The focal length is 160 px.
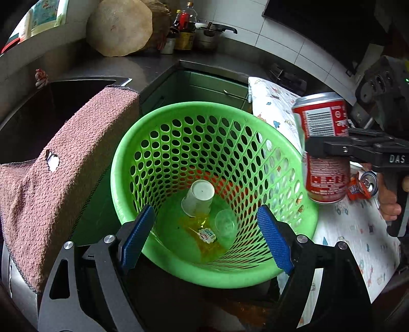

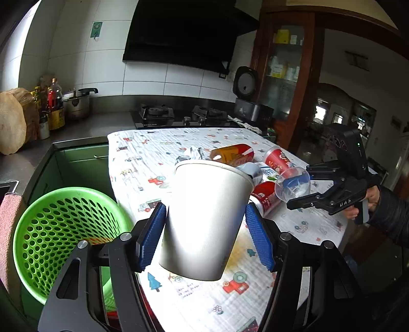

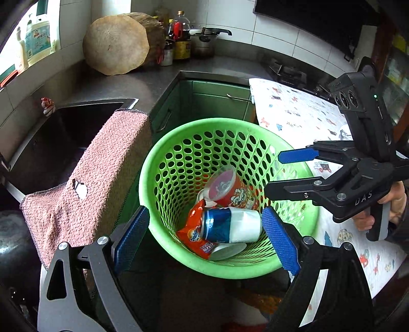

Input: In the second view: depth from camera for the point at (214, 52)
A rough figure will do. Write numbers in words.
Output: One hundred seven centimetres.
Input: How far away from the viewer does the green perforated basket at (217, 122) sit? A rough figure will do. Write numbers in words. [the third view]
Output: Thirty centimetres.
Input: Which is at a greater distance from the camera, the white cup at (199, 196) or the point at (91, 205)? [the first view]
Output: The white cup at (199, 196).
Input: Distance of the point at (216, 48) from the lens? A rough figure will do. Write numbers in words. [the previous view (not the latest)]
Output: One hundred five centimetres.
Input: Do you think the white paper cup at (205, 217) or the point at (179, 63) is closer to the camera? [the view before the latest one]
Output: The white paper cup at (205, 217).
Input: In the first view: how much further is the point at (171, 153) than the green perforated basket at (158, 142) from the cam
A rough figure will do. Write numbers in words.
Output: Four centimetres.
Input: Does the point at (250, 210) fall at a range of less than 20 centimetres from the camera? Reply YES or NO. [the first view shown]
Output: NO.
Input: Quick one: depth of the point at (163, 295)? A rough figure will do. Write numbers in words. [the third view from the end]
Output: Thirty-five centimetres.
